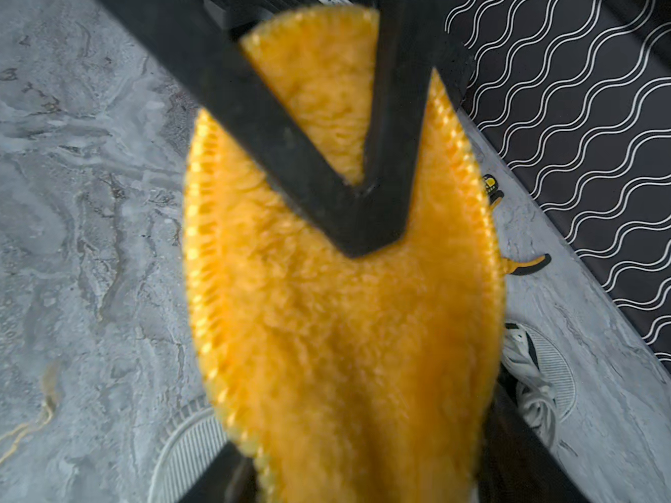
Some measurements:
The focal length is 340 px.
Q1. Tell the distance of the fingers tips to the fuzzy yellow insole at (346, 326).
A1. 3 centimetres

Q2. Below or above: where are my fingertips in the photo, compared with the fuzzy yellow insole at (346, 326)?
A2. below

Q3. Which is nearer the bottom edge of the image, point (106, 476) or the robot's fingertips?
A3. point (106, 476)

